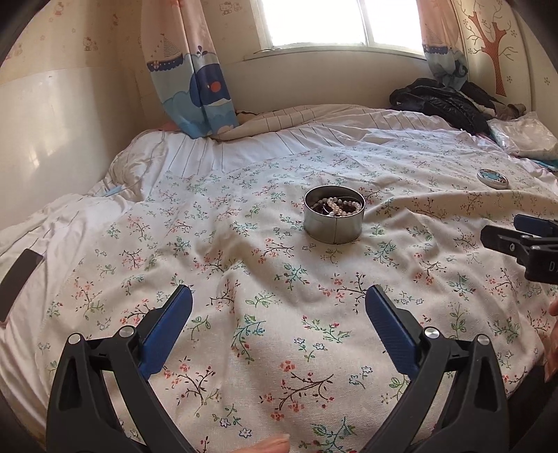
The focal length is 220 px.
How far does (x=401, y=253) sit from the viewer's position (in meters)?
0.256

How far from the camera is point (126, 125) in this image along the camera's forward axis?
2.706 feet

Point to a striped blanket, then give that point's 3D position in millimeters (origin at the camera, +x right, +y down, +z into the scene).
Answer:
(300, 118), at (108, -496, 896)

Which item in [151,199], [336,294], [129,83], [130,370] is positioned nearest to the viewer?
[130,370]

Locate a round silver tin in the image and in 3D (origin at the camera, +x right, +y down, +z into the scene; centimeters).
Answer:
(334, 219), at (8.0, -1.1, 29.4)

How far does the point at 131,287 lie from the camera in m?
0.242

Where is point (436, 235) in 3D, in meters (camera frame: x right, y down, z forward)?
(0.243, 0.013, 0.263)

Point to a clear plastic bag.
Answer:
(523, 138)

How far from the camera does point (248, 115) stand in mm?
1012

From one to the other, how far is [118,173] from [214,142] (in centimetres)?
45.7

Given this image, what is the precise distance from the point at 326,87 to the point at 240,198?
3.171 feet

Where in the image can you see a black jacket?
(443, 101)

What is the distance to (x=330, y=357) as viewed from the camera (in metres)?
0.152

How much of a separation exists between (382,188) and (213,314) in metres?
0.359

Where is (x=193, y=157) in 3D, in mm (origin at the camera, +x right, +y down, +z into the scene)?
(-316, -264, 744)

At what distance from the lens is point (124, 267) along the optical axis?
292 mm

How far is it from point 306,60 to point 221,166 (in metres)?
0.812

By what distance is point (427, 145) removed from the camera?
0.540m

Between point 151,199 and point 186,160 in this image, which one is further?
point 186,160

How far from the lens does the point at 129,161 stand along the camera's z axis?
0.641 m

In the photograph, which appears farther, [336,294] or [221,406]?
[336,294]
